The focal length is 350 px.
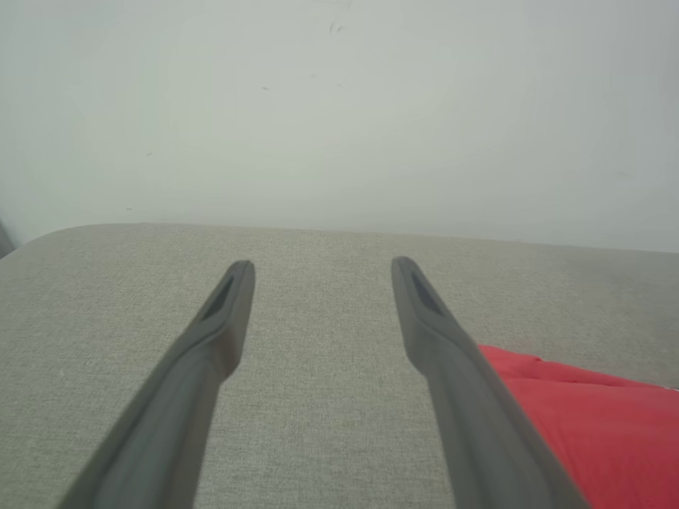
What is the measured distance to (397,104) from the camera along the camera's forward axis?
563 millimetres

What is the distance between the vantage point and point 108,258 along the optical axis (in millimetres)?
399

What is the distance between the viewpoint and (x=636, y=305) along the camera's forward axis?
0.372m

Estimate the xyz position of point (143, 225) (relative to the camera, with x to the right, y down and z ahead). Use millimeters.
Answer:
(-277, -41, 489)

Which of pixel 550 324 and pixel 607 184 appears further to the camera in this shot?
pixel 607 184

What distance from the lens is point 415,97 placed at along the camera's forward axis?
0.557 m

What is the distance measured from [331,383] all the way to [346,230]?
1.463 ft

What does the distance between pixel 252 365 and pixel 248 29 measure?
49.0cm

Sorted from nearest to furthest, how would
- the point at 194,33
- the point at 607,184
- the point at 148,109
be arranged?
1. the point at 194,33
2. the point at 148,109
3. the point at 607,184

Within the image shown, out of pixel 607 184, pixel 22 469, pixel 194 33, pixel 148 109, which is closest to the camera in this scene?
pixel 22 469

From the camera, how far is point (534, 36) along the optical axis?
51.0 centimetres

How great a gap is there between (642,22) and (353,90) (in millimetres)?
460

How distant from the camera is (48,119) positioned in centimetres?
57.5

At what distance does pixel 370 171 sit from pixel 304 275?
312 millimetres

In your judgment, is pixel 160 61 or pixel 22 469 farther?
pixel 160 61

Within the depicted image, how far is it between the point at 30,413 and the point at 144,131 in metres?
0.496

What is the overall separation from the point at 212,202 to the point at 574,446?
63.3 cm

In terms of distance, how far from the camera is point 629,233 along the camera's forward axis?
0.697 meters

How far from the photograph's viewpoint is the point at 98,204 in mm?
666

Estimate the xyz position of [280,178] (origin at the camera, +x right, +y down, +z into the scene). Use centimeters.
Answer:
(-10.8, -14.0, 63.2)

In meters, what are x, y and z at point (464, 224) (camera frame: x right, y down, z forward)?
(0.247, -0.060, 0.682)

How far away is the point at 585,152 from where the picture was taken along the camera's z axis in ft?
1.990
